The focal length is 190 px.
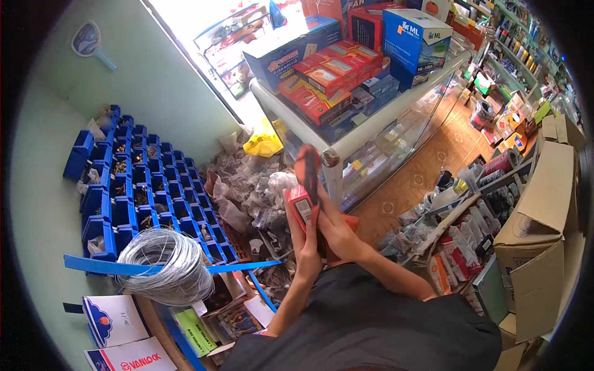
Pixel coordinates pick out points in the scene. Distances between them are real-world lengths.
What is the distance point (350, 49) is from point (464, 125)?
6.103ft

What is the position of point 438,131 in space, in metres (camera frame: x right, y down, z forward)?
(1.350, -0.564, 1.432)

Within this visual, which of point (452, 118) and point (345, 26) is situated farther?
point (452, 118)

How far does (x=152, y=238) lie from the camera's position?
0.374 m

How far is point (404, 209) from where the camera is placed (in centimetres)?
135.4

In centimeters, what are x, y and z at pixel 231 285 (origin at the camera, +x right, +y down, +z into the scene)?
(-27.5, 38.3, 65.2)

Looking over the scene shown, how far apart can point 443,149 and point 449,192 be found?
0.612m

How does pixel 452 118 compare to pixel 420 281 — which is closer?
pixel 420 281

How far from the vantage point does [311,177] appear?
0.962 feet

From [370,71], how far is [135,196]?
1138mm

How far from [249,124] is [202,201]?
0.896 meters

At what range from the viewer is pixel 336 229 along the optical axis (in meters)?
0.295

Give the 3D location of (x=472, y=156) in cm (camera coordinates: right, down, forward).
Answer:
(163.2, -31.4, 122.7)

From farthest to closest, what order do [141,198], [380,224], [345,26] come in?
[380,224]
[141,198]
[345,26]

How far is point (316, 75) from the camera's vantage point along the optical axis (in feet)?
1.242

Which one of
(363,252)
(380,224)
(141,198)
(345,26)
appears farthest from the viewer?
(380,224)

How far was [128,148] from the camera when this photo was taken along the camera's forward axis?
70.6 cm

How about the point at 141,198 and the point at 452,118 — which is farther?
the point at 452,118

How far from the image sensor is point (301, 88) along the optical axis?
1.375 ft

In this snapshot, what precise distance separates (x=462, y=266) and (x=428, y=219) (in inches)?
28.62

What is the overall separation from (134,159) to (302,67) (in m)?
1.108

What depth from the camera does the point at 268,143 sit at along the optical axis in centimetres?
147.3

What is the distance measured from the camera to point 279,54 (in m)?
0.361
